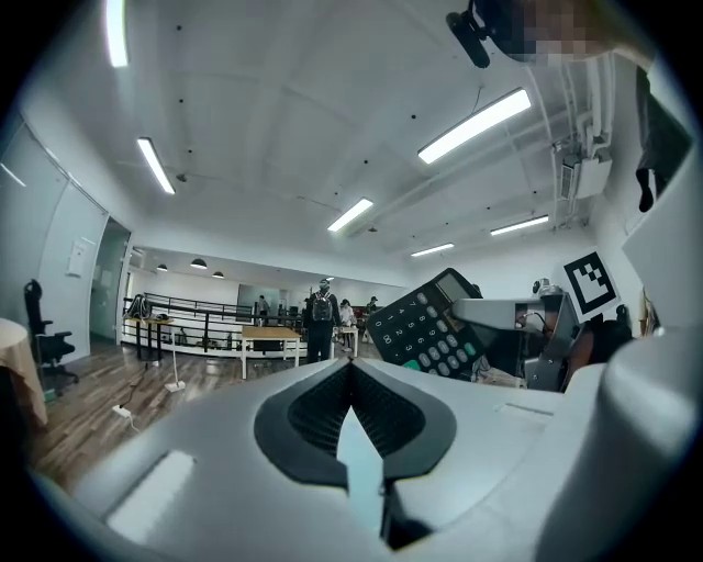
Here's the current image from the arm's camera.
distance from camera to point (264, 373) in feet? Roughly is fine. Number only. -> 8
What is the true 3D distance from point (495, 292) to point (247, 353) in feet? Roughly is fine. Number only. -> 21
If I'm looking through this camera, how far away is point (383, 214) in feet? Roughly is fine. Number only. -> 12
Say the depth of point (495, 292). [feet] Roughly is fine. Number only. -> 12
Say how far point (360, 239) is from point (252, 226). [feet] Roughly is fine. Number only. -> 10
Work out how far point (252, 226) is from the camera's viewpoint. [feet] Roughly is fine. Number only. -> 11
